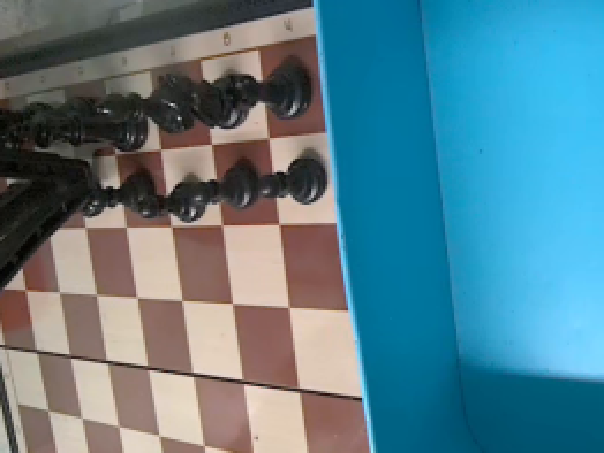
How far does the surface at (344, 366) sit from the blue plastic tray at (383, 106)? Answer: The straight-line distance between the blue plastic tray at (383, 106) and the surface at (344, 366) is 97 mm.
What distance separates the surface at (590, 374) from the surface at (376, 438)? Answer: The surface at (590, 374) and the surface at (376, 438) are 72 mm apart.
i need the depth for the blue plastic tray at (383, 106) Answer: Seen from the camera, the blue plastic tray at (383, 106) lies at a depth of 189 mm.
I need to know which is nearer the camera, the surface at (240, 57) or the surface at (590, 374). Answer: Of the two, the surface at (240, 57) and the surface at (590, 374), the one nearest the camera is the surface at (590, 374).
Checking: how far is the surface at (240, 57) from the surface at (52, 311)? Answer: The segment joining the surface at (240, 57) and the surface at (52, 311) has a length of 184 mm.
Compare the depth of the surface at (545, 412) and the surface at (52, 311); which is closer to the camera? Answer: Of the surface at (52, 311) and the surface at (545, 412), the one nearer the lens is the surface at (545, 412).
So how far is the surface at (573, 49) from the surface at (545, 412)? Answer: The surface at (573, 49) and the surface at (545, 412) are 112 mm apart.
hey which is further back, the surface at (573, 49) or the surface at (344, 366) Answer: Of the surface at (573, 49) and the surface at (344, 366), the more distant from the viewpoint is the surface at (344, 366).
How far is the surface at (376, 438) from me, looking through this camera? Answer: The surface at (376, 438) appears at a camera distance of 180 mm.
